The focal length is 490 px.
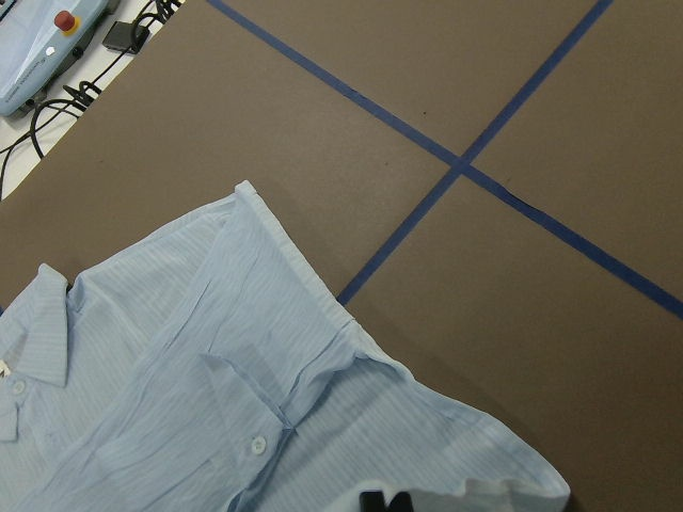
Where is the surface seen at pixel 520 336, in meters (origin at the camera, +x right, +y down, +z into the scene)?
(0.121, 0.056, 0.338)

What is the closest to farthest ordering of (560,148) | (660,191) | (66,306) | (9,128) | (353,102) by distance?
(660,191), (560,148), (353,102), (66,306), (9,128)

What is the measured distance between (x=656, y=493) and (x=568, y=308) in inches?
4.61

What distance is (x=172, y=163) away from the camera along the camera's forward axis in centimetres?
50.0

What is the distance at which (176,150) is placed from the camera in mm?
504

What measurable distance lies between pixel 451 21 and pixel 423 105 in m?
0.088

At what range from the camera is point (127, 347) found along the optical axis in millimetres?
442

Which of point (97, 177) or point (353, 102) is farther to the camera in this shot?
point (97, 177)

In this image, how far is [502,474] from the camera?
0.310m

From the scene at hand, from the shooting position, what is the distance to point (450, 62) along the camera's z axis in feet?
1.407

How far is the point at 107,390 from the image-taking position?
1.422 ft

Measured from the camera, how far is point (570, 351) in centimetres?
32.5

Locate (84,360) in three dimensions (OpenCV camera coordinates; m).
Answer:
(-0.237, 0.097, 0.453)

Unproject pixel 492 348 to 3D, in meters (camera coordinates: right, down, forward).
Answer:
(0.104, 0.065, 0.342)

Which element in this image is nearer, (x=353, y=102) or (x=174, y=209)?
(x=353, y=102)

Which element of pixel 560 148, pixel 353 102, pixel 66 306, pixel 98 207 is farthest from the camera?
pixel 98 207

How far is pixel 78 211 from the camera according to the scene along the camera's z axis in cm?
52.2

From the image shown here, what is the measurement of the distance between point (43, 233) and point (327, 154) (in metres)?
0.327

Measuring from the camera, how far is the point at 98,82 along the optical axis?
738 mm

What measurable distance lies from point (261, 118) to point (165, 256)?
0.161 meters

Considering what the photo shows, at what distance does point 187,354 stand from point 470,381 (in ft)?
0.766

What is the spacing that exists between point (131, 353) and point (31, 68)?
57.7 cm

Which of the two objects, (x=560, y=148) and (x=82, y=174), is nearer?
(x=560, y=148)
